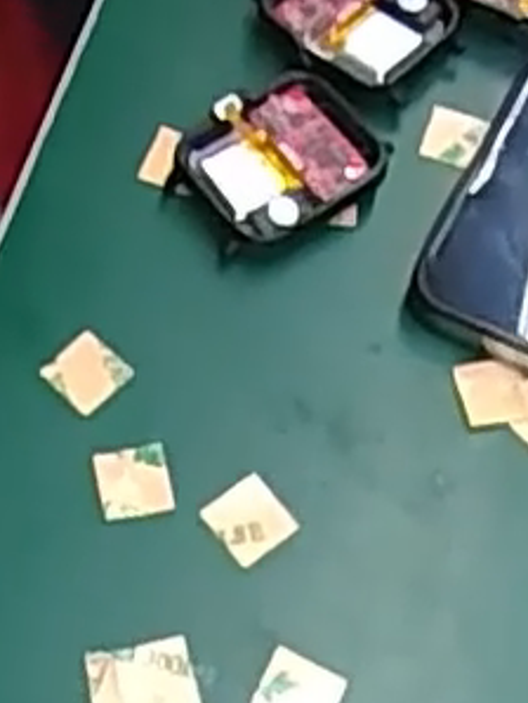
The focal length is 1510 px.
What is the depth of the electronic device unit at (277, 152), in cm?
35.9
